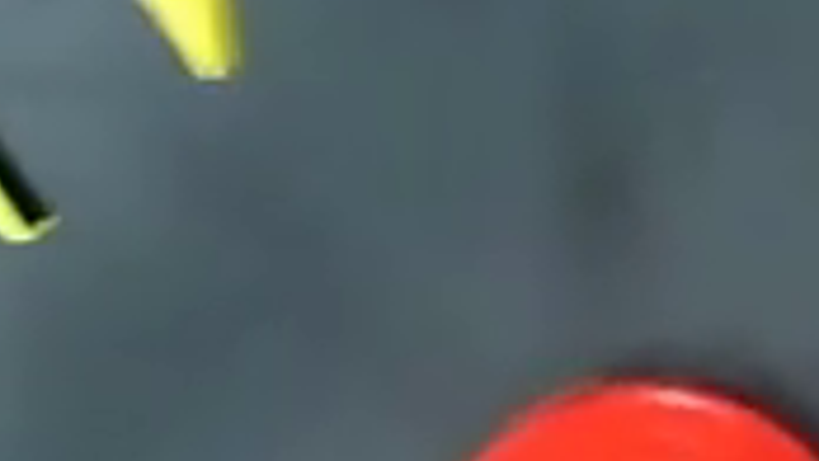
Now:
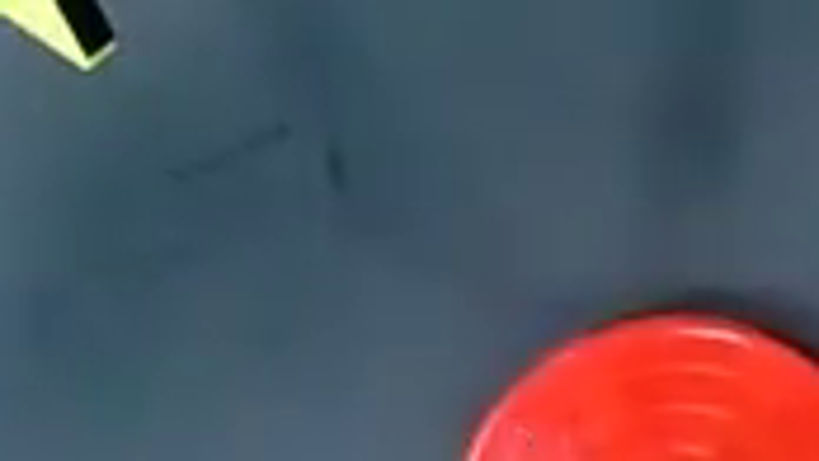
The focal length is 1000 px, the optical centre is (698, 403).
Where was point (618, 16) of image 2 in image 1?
[514, 115]
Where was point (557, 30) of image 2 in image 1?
[461, 140]
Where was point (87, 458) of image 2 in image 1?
out of view
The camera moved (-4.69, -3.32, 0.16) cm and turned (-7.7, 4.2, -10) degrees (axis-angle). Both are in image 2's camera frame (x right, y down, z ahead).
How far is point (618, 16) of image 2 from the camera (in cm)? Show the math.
In image 1: (514, 115)
Lens distortion: too large to triangulate
Depth ≈ 37.1 cm
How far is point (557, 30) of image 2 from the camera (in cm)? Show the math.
In image 1: (461, 140)
Lens distortion: too large to triangulate
Depth ≈ 37.1 cm
